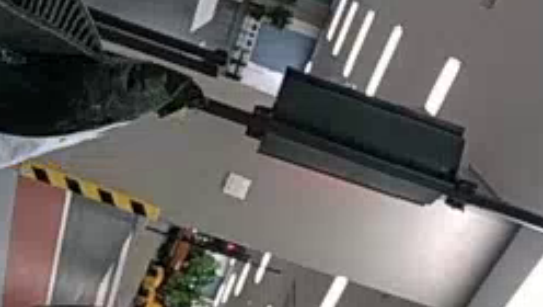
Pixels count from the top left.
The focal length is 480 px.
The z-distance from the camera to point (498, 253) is 2602 mm.
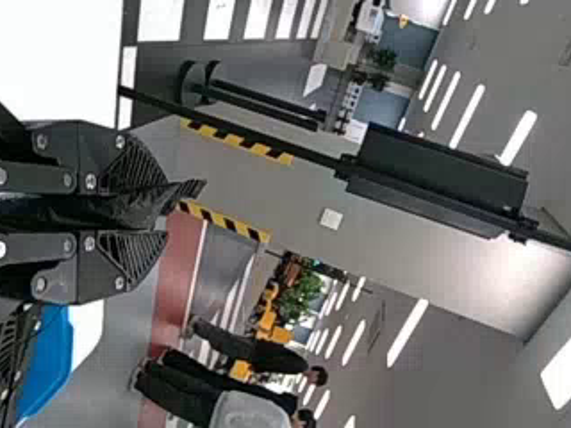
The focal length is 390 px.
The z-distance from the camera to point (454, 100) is 7129 mm.
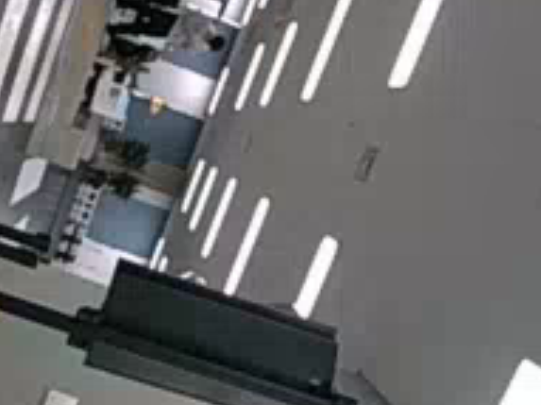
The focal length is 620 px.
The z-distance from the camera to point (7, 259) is 2465 mm.
